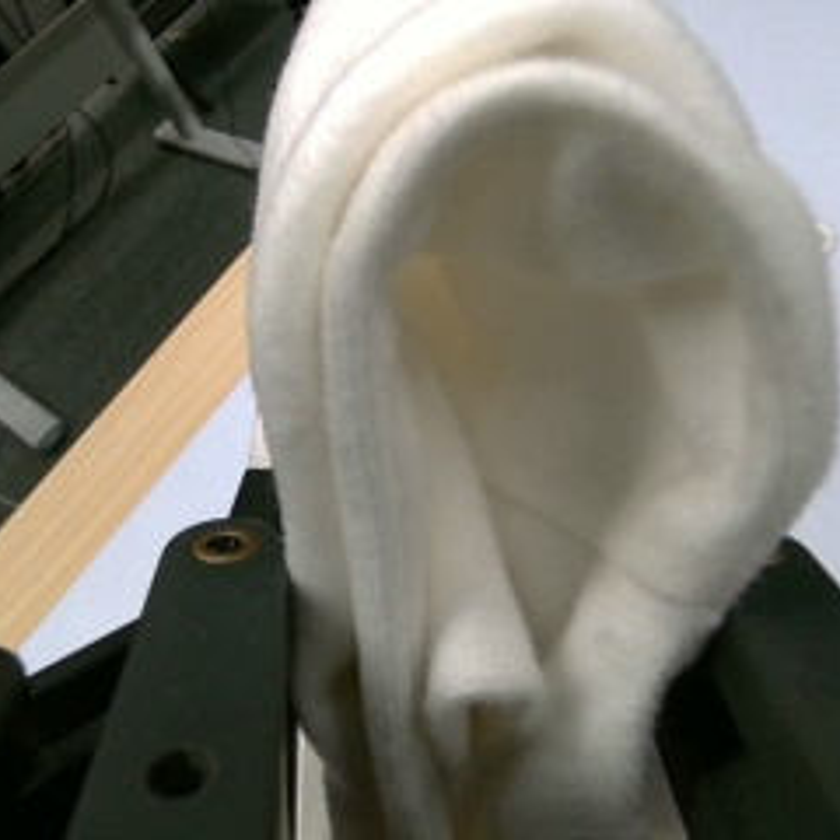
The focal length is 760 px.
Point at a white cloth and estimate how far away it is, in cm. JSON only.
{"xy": [540, 306], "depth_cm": 7.2}
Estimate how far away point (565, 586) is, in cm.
7.7
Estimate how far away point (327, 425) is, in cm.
6.4
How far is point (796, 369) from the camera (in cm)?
5.7
